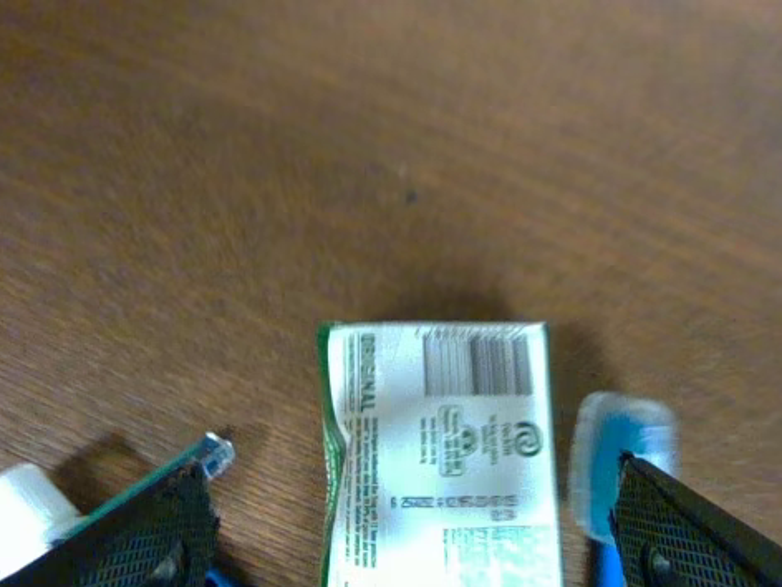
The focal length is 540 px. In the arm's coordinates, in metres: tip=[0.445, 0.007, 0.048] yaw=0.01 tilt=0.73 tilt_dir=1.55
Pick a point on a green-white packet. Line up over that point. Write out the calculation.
Green-white packet: pixel (438, 422)
Spot straight below the gripper: (410, 482)
Gap right in the picture ~ 0.006 m
Gap up in the picture ~ 0.014 m
Picture right, in the arm's axes = (cos(yaw), sin(yaw)) = (cos(0.01), sin(0.01)) = (1.000, 0.010)
Picture up, in the arm's axes = (-sin(yaw), cos(yaw)) = (-0.010, 1.000)
Move = gap right * picture right + gap up * picture up = 0.006 * (1.000, 0.010) + 0.014 * (-0.010, 1.000) = (0.006, 0.014) m
Target = tip + move = (0.445, 0.007) + (0.006, 0.014) = (0.451, 0.021) m
Distance to move = sqrt(0.006**2 + 0.014**2) = 0.015 m
Lined up to begin with (within 0.02 m)? 0.015 < 0.02, so yes
